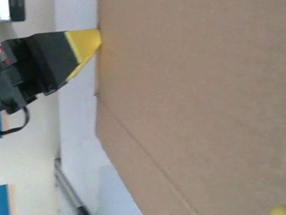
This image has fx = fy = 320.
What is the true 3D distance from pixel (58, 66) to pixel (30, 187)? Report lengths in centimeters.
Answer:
57.9 centimeters
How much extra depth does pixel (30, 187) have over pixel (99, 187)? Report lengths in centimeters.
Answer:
26.7 centimeters
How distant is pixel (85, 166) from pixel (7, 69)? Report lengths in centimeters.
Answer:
32.4 centimeters
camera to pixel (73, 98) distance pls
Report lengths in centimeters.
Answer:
62.1 centimeters
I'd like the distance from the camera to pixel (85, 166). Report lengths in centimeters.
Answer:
59.8 centimeters
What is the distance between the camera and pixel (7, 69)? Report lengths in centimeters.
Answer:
31.2 centimeters
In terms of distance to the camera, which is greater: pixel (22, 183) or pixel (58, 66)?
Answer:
pixel (22, 183)
